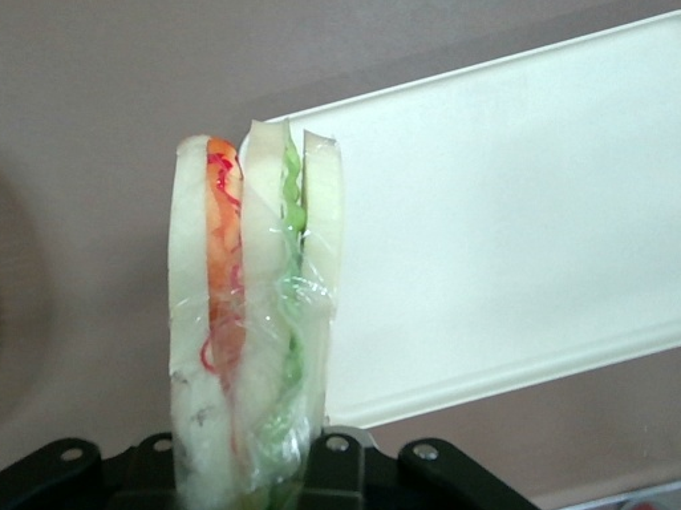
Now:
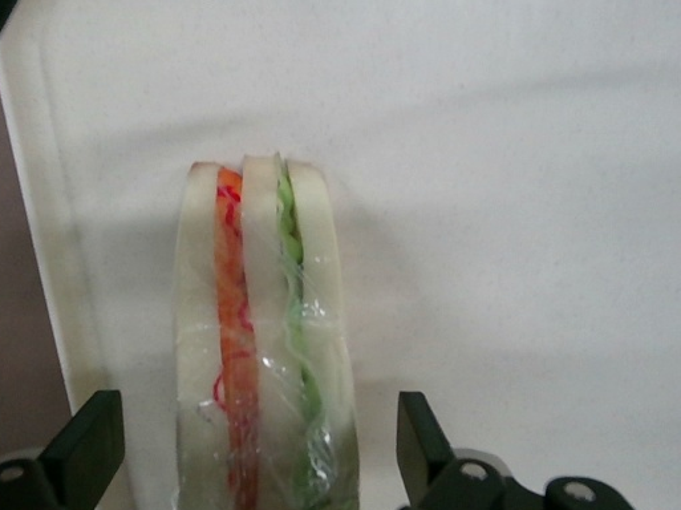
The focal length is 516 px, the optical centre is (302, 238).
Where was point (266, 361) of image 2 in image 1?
moved
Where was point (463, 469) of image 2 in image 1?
on the gripper
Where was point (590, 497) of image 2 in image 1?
on the gripper
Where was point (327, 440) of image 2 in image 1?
moved
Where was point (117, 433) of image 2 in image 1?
on the gripper
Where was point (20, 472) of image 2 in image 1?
on the gripper
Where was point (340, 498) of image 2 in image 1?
moved
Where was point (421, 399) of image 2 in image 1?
on the gripper
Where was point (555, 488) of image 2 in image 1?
on the gripper
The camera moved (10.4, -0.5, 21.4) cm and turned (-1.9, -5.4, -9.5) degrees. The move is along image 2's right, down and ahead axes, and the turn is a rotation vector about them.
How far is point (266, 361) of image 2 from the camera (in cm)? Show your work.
Same point in image 1: it moved, so can't triangulate
Estimated depth ≈ 14.1 cm
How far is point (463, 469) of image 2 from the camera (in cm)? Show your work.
Same point in image 1: it moves with the camera, so can't triangulate
Estimated depth ≈ 10.7 cm
